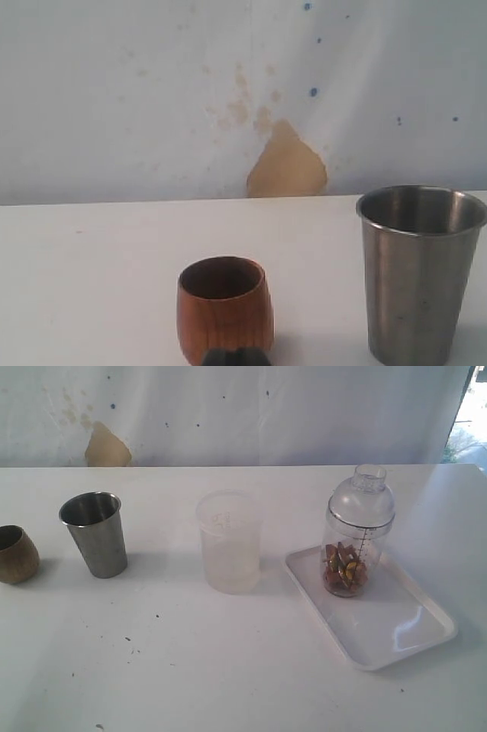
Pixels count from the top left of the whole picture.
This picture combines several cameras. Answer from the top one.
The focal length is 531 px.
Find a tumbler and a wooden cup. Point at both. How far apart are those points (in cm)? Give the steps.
Tumbler: pixel (421, 276), depth ≈ 35.7 cm
Wooden cup: pixel (223, 308), depth ≈ 38.3 cm
Offset in the image plane ≈ 13.4 cm
Depth offset = 38.3 - 35.7 = 2.6 cm
Distance = √(offset in the image plane² + depth offset²) = √(13.4² + 2.6²) = 13.6 cm
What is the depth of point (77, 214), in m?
0.763
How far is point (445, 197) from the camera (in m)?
0.414
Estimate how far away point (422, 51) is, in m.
0.687
